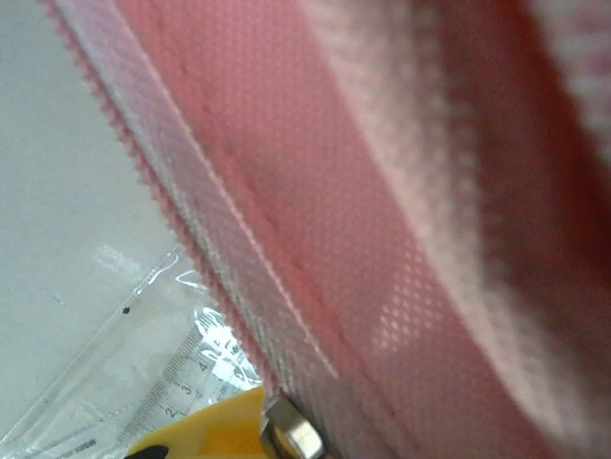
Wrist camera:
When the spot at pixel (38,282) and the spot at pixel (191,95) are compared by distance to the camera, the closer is the spot at pixel (191,95).
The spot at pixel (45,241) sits 13.2 centimetres from the camera.
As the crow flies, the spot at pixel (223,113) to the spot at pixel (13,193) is 9.9 centimetres.
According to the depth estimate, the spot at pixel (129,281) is 13.0 centimetres from the camera.
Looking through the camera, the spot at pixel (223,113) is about 6.5 centimetres away.
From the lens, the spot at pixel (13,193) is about 13.0 centimetres away.
